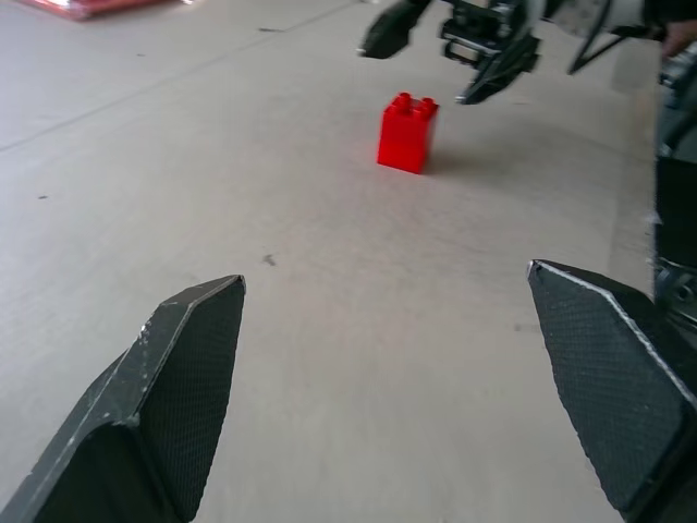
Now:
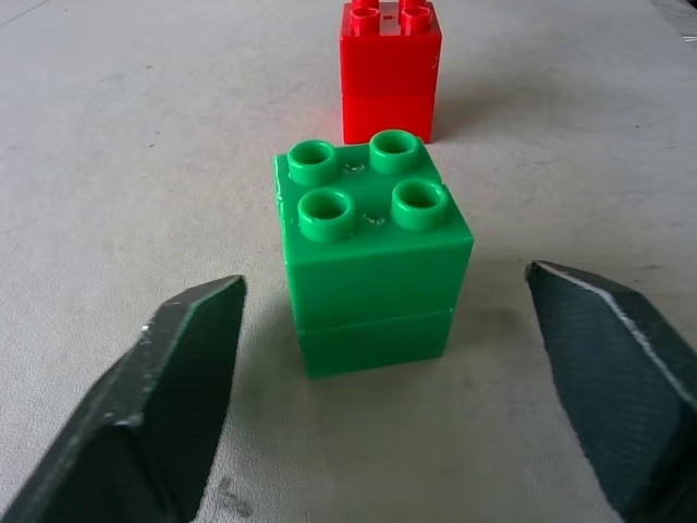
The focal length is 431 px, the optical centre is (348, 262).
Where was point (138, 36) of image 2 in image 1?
[299, 79]
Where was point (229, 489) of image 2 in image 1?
[267, 264]
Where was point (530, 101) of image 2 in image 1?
[492, 169]
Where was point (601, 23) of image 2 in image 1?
[581, 136]
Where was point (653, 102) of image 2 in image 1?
[563, 188]
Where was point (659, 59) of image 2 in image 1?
[593, 167]
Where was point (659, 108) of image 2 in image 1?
[564, 192]
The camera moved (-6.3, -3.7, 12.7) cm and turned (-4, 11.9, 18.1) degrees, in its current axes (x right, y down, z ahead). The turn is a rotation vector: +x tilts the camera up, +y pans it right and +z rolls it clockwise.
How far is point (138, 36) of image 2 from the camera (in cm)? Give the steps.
Same point in image 1: (299, 79)
Lens distortion: small
Corrected for the turn = (299, 79) rotated by (4, -11.9, -18.1) degrees = (137, 72)
Shift in y = 72 − 36 = 36 px
Pixels from centre = 72 − 262 = -190 px
Depth = (focal length × move down − pixels from centre × move ahead) / shift = (431 × (-3.7) − (-190) × 12.7) / 36 = (-1594.7 − (-2413)) / 36 = 818.3 / 36 = 22.7 cm
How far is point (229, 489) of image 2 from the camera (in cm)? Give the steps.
Same point in image 1: (267, 264)
Lens distortion: small
Corrected for the turn = (267, 264) rotated by (4, -11.9, -18.1) degrees = (171, 275)
Shift in y = 275 − 489 = -214 px
Pixels from centre = 275 − 262 = 13 px
Depth = (focal length × move down − pixels from centre × move ahead) / shift = (431 × (-3.7) − 13 × 12.7) / (-214) = (-1594.7 − 165.1) / (-214) = -1759.8 / (-214) = 8.2 cm
